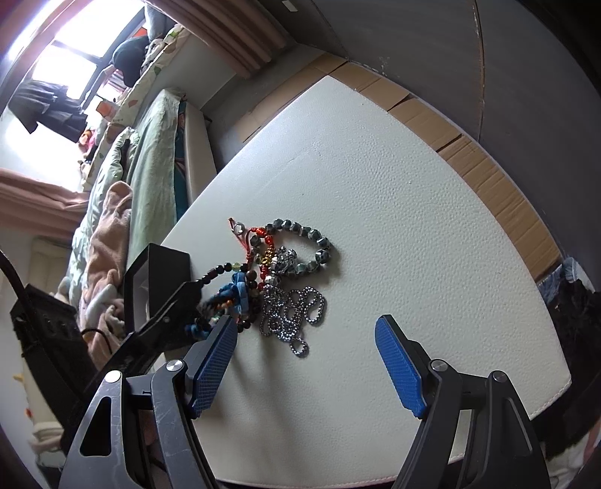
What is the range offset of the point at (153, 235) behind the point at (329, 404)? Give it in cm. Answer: 29.6 centimeters
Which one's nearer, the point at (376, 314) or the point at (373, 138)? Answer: the point at (376, 314)
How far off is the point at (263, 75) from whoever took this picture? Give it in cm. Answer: 111.6 centimeters
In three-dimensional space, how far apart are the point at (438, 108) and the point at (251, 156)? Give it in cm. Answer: 67.5 centimeters
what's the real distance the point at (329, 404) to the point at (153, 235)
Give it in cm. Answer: 48.8 centimeters
